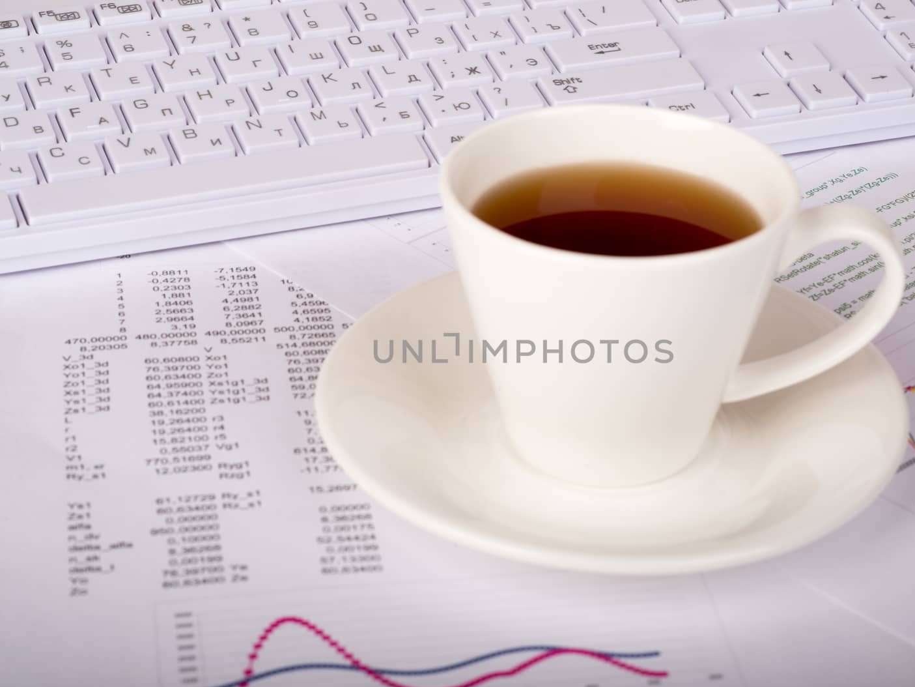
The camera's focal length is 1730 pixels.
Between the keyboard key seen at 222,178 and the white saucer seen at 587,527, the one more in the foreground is the white saucer.
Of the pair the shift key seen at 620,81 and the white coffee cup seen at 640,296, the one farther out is the shift key.
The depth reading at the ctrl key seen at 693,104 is 21 inches.
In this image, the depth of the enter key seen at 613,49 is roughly 21 inches.
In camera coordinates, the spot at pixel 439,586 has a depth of 16 inches.
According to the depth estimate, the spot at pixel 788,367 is 17 inches from the camera.
